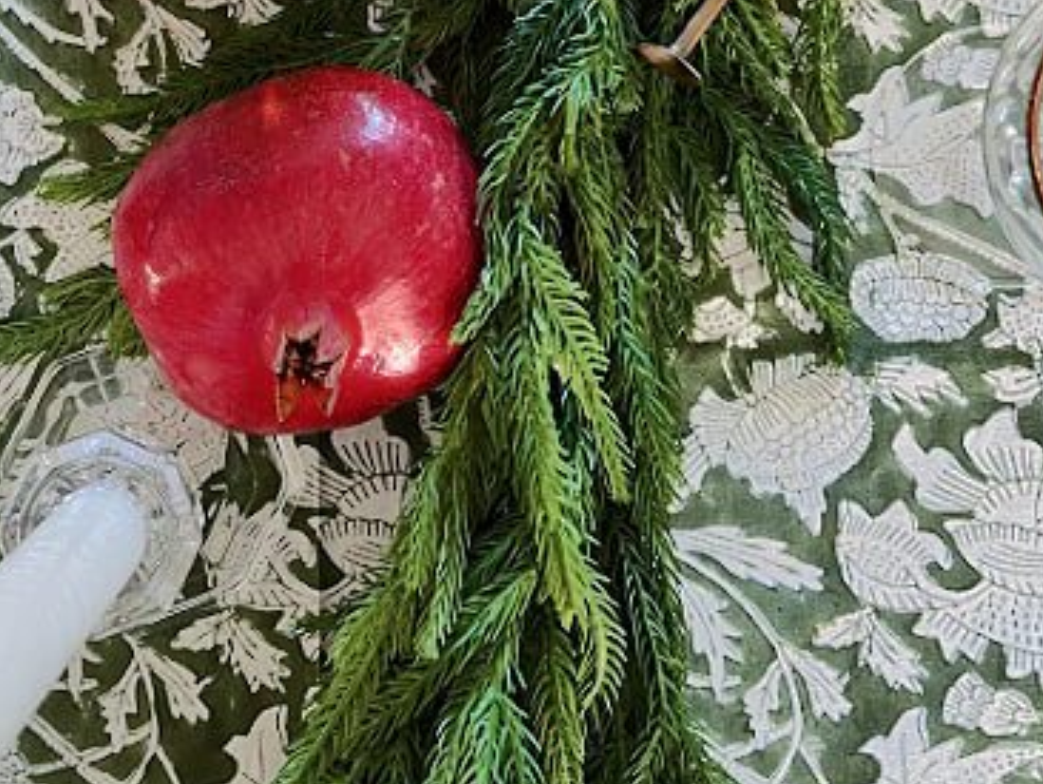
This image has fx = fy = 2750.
What's the camera depth reading for the candle holder base at (x=132, y=480) in centimeters? -> 75.7
how wide would u say the candle holder base at (x=132, y=480) is
Use centimeters. -> 5.3
